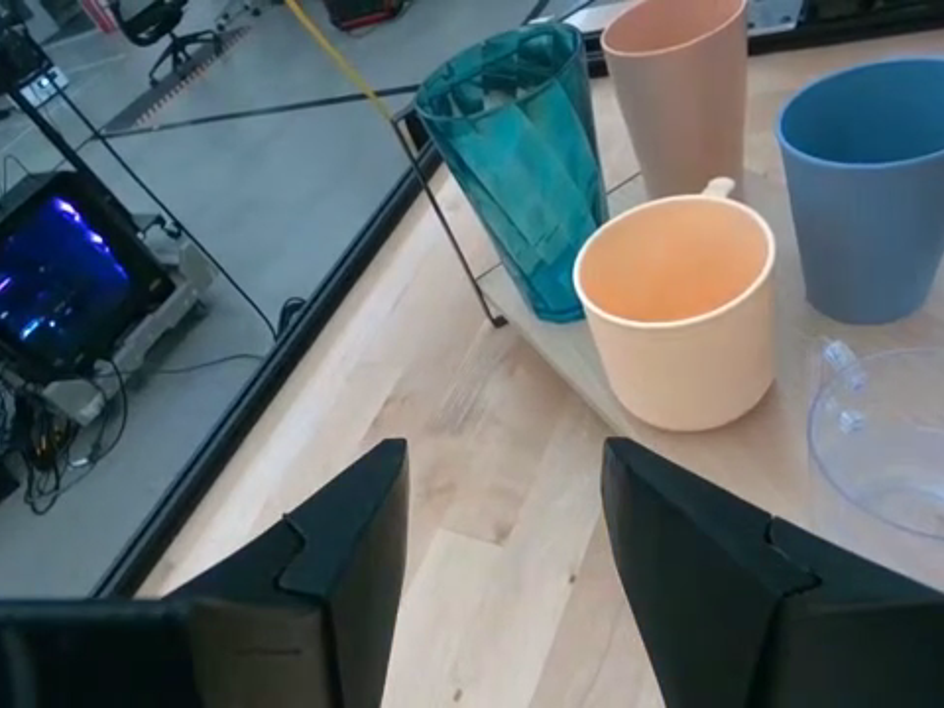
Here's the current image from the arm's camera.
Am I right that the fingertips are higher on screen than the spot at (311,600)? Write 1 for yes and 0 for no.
1
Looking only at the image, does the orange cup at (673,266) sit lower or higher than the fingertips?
higher
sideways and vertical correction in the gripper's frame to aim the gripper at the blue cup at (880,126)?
0.19 metres to the right, 0.06 metres up
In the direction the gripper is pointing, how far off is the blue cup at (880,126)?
roughly 0.22 metres
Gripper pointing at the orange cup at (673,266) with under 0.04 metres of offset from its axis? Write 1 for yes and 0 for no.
0
